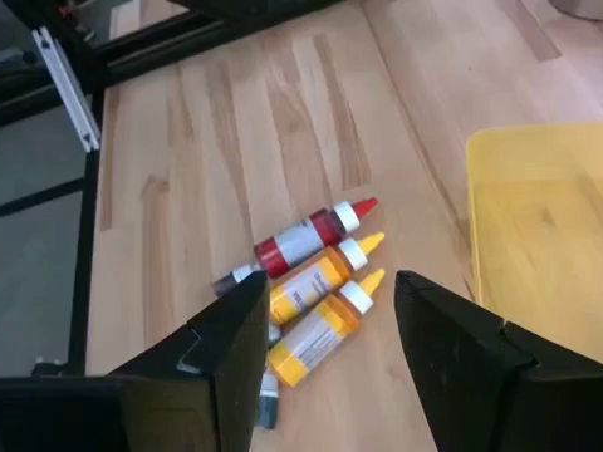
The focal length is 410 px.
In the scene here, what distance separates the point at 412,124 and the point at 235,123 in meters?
0.204

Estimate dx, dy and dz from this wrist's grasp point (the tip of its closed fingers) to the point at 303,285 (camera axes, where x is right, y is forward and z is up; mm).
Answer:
(-9, 230, -32)

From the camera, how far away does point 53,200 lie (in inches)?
66.07

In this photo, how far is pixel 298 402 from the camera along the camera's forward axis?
0.331 metres

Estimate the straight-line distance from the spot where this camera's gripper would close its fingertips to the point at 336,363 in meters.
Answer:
0.248

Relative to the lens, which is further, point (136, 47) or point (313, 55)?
point (136, 47)

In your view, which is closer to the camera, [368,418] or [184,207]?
[368,418]

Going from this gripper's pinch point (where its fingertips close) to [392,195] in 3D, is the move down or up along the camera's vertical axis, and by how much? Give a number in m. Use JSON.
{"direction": "up", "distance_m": 0.047}

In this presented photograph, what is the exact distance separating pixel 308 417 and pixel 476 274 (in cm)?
17.5

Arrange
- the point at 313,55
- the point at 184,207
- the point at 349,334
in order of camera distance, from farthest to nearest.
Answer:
1. the point at 313,55
2. the point at 184,207
3. the point at 349,334

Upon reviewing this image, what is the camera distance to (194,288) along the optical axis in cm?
40.1

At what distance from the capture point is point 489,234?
1.153 ft

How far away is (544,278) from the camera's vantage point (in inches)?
12.78

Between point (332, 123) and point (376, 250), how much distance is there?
0.159 meters

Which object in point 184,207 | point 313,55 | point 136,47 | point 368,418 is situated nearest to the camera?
point 368,418

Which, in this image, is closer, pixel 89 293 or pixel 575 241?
pixel 575 241

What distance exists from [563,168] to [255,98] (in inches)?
13.17

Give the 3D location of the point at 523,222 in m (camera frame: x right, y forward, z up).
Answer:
(0.190, 0.348, 0.003)

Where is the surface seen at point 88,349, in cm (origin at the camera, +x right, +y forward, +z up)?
(-21.1, 40.1, -12.2)

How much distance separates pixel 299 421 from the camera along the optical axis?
1.065 ft

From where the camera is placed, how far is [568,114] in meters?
0.380

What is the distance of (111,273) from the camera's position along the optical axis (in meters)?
0.435

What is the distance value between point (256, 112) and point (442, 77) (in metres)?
0.212

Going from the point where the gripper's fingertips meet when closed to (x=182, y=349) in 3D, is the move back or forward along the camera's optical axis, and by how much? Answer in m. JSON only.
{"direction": "back", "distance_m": 0.044}

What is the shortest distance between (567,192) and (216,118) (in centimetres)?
37.8

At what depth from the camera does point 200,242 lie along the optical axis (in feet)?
1.387

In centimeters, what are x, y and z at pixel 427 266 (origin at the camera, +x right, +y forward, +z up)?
(10.9, 35.3, -3.5)
